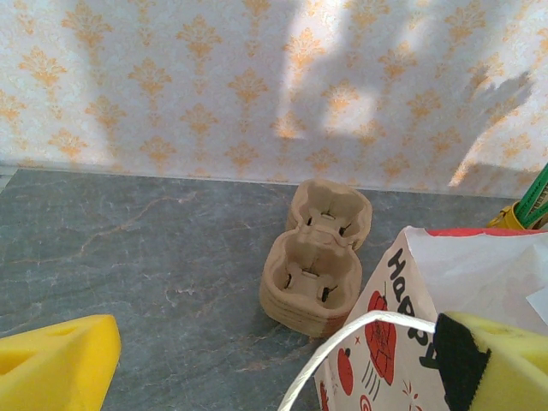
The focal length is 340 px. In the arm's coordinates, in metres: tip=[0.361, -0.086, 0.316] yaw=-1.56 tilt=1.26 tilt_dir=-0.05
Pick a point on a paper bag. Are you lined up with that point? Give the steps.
Paper bag: pixel (482, 273)
Spot straight below the gripper: below the image
Gap right in the image: about 0.165 m
Gap up in the image: about 0.095 m
Image right, in the arm's axes = (cos(yaw), sin(yaw)) = (cos(-1.56), sin(-1.56)) = (0.011, -1.000)
Image up, in the arm's axes = (-sin(yaw), cos(yaw)) = (1.000, 0.011)
Move = gap right * image right + gap up * image up = 0.165 * (0.011, -1.000) + 0.095 * (1.000, 0.011) = (0.097, -0.164) m
Target = tip + move = (0.361, -0.086) + (0.097, -0.164) = (0.458, -0.250) m
Length of the move = sqrt(0.097^2 + (-0.164)^2) = 0.191 m
Lined up (within 0.02 m)? 0.191 >= 0.02, so no
